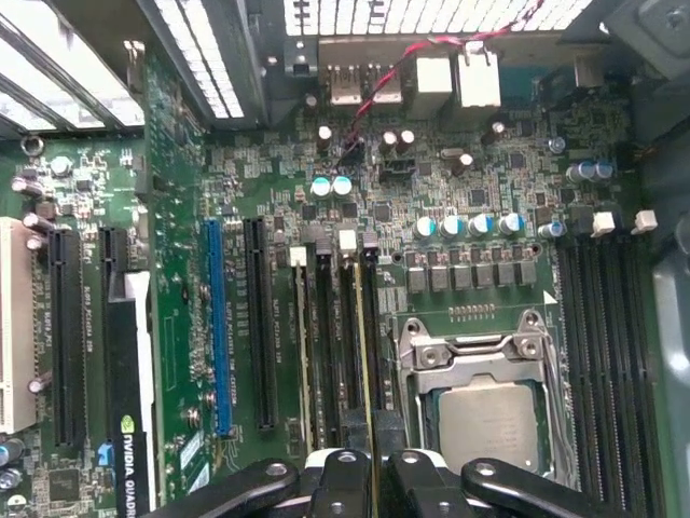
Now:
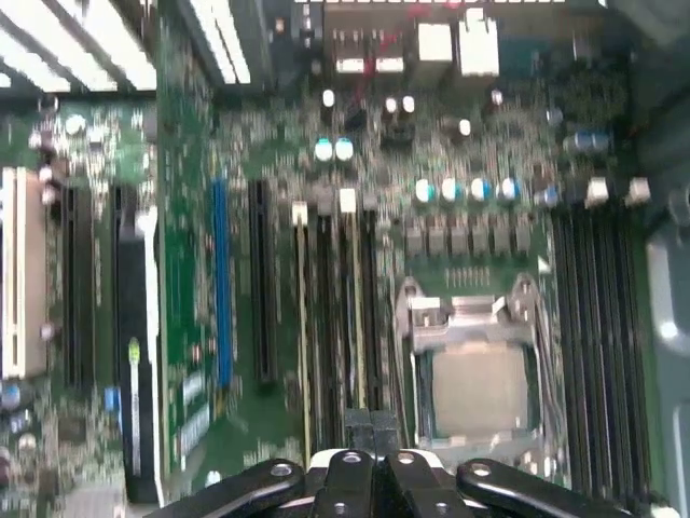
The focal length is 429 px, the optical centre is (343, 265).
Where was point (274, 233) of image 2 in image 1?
[271, 272]
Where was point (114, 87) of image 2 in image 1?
[101, 124]
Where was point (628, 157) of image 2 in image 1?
[632, 182]
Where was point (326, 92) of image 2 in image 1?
[321, 127]
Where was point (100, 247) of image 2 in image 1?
[90, 292]
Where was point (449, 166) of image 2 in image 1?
[450, 198]
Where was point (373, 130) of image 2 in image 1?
[371, 163]
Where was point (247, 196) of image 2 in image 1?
[242, 236]
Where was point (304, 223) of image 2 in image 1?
[303, 265]
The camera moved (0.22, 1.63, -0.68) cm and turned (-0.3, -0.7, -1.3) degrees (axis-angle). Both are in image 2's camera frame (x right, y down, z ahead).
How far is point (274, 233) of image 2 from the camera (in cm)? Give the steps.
Match in image 1: (271, 272)
Lens distortion: small
Without the rotation = (271, 272) rotated by (0.3, 0.7, 1.3) degrees = (276, 268)
Disparity in y = 268 - 233 = 35 px
Pixels from centre = 268 - 265 = 3 px
Depth = (focal length * move down - pixels from centre * move ahead) / disparity = (429 * 1.63 - 3 * (-0.68)) / 35 = (699.27 - (-2.04)) / 35 = 701.31 / 35 = 20.0 cm
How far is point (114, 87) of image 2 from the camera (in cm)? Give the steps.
Match in image 1: (101, 124)
Lens distortion: small
Without the rotation = (101, 124) rotated by (0.3, 0.7, 1.3) degrees = (111, 117)
Disparity in y = 117 - 87 = 30 px
Pixels from centre = 117 - 265 = -148 px
Depth = (focal length * move down - pixels from centre * move ahead) / disparity = (429 * 1.63 - (-148) * (-0.68)) / 30 = (699.27 - 100.64) / 30 = 598.63 / 30 = 20.0 cm
